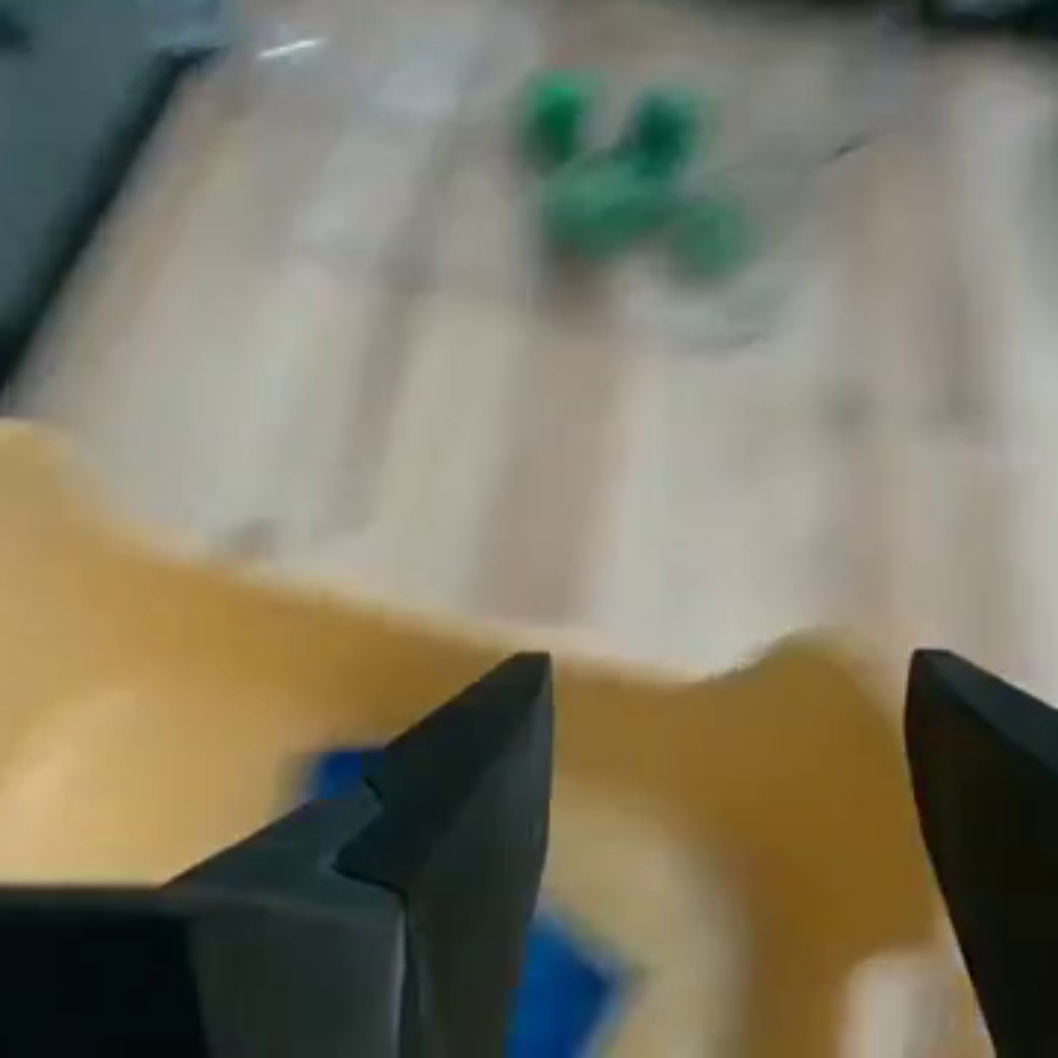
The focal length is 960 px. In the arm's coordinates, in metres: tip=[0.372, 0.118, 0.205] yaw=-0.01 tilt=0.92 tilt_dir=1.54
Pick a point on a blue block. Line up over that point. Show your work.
Blue block: at (571, 980)
Where the gripper would land: (649, 962)
Error right in the picture ~ -0.022 m
Error up in the picture ~ -0.007 m
Picture right, in the arm's axes = (cos(yaw), sin(yaw)) = (cos(-0.01), sin(-0.01)) = (1.000, -0.010)
Picture up, in the arm's axes = (-sin(yaw), cos(yaw)) = (0.010, 1.000)
Move = error right * picture right + error up * picture up = -0.022 * (1.000, -0.010) + (-0.007) * (0.010, 1.000) = (-0.022, -0.007) m
New position = tip + move = (0.372, 0.118) + (-0.022, -0.007) = (0.350, 0.111) m
Length of the move = sqrt((-0.022)**2 + (-0.007)**2) = 0.023 m
Lined up to begin with (within 0.02 m)? 0.023 >= 0.02, so no
